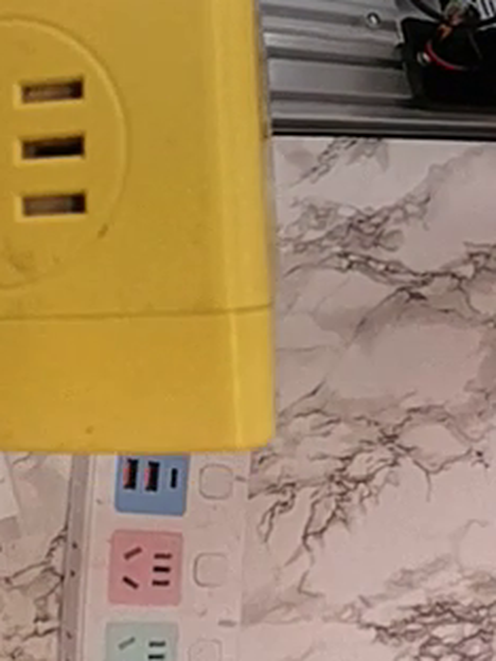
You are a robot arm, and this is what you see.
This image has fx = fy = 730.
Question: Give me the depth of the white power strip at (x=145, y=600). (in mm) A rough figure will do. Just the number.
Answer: 311

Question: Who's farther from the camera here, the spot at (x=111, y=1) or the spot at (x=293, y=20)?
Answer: spot at (x=293, y=20)

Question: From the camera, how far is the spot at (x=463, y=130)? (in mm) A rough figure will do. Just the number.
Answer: 499

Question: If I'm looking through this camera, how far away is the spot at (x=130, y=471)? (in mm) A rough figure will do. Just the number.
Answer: 318

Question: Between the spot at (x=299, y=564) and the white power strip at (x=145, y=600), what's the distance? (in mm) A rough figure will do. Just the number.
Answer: 103

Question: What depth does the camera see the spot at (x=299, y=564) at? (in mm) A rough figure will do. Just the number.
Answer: 385

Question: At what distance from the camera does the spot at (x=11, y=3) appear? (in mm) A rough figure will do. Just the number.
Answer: 74

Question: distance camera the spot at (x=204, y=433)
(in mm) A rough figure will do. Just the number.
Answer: 80

